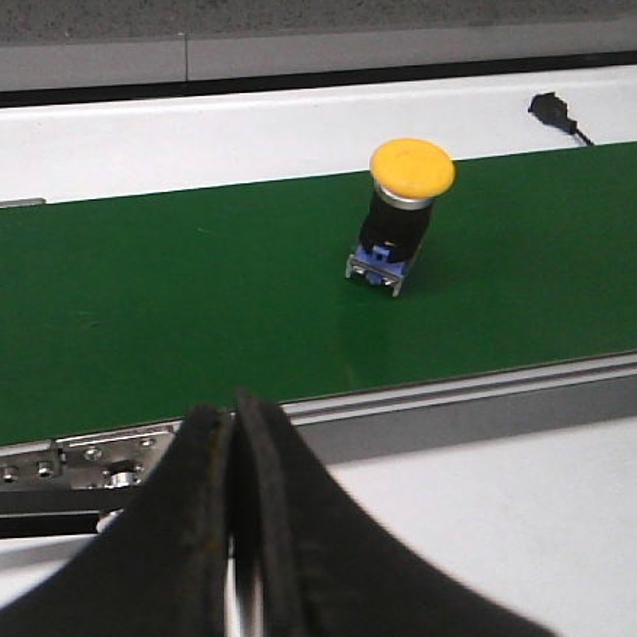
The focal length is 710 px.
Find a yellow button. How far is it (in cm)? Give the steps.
Position in the image: (410, 167)
Endpoints: (371, 168), (454, 168)
Apparent size = 454 - 371 = 83 px
Real size ≈ 3.6 cm
Depth = focal length × real size / apparent size = 710 × 3.6 / 83 = 30.8 cm
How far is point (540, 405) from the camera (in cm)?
37.7
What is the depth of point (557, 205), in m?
0.417
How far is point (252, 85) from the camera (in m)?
0.589
